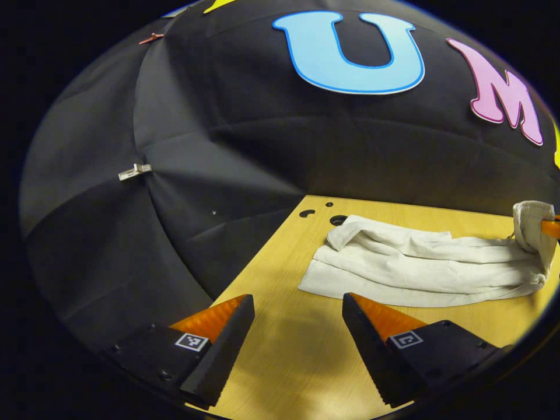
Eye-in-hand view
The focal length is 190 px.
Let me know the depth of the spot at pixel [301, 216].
approximately 20.6 inches

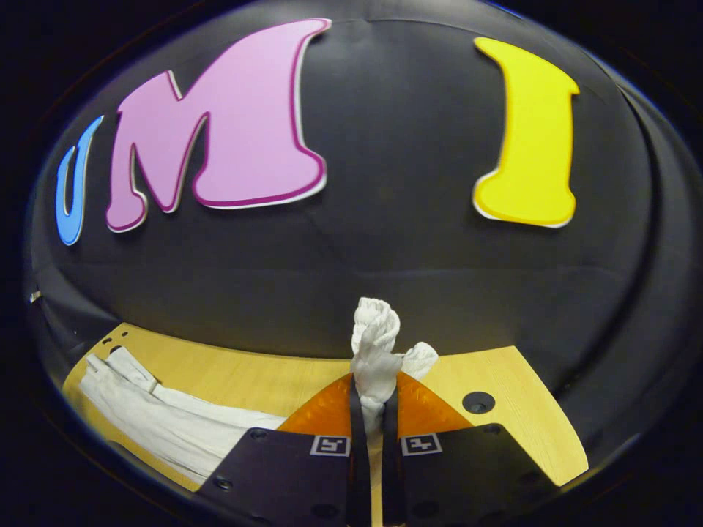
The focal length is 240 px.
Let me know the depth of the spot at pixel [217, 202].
approximately 9.6 inches

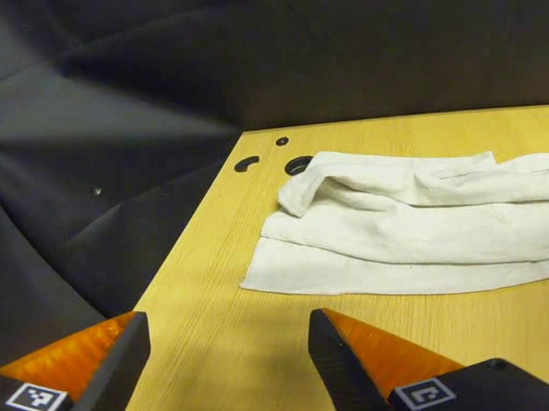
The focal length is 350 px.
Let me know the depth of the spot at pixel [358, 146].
approximately 21.3 inches

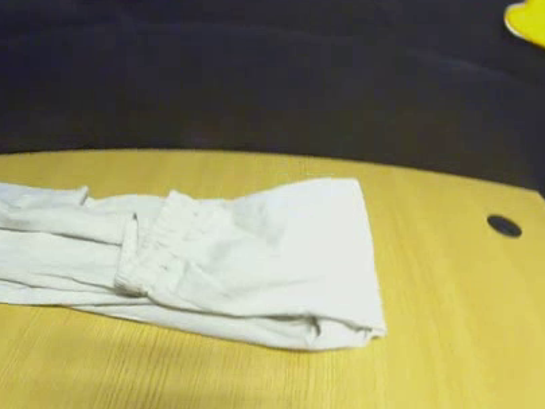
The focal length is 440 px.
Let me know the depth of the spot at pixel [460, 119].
approximately 24.6 inches

